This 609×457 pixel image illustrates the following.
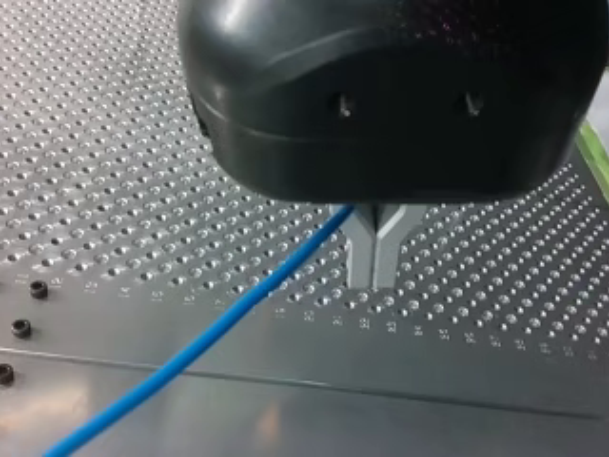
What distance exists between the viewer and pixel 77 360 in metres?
0.327

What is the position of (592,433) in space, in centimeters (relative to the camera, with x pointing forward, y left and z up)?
(37.1, -19.0, -13.5)

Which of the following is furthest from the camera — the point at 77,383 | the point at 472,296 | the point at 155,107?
the point at 155,107

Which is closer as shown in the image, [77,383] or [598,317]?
[77,383]

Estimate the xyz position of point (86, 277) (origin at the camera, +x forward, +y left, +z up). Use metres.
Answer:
(0.373, 0.138, -0.031)

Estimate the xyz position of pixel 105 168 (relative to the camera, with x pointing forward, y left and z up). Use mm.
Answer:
(461, 155, 46)

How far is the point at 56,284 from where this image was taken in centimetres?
36.3

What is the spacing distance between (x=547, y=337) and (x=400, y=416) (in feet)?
0.502

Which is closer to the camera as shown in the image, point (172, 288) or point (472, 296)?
point (172, 288)

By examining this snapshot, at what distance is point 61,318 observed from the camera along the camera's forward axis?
13.59 inches

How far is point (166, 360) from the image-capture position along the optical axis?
0.339 meters

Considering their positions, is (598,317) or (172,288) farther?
(598,317)

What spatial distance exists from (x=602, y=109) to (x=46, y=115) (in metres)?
0.722

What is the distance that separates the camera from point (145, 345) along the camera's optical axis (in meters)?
0.344

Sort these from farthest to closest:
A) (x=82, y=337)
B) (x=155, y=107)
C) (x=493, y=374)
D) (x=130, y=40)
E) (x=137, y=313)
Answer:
(x=130, y=40)
(x=155, y=107)
(x=493, y=374)
(x=137, y=313)
(x=82, y=337)

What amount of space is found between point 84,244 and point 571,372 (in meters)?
0.353

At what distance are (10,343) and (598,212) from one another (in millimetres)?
541

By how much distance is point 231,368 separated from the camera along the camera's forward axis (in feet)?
1.133

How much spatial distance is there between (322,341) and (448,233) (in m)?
0.182

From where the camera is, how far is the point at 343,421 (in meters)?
0.336

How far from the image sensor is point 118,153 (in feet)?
1.556

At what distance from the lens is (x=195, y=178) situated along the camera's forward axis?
473 mm

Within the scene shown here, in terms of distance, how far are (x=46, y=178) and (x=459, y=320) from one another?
0.320 meters
